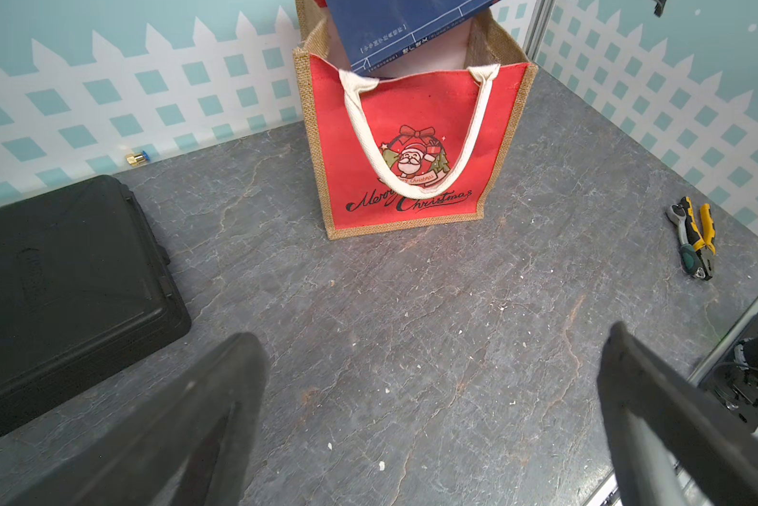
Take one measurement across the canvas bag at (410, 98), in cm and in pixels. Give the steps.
Physical size ≈ 24.1 cm
Edge pixels: (304, 113), (531, 82)
Size in pixels = √((531 - 304)² + (113 - 82)²) = 229 px
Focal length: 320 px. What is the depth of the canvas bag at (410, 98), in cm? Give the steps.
Distance = focal length · physical size / size in pixels = 320 · 24.1 / 229 = 33.7 cm
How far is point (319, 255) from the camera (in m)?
0.46
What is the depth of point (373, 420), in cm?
36.2
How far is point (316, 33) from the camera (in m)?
0.32
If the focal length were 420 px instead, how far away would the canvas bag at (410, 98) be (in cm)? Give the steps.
Distance = focal length · physical size / size in pixels = 420 · 24.1 / 229 = 44.2 cm
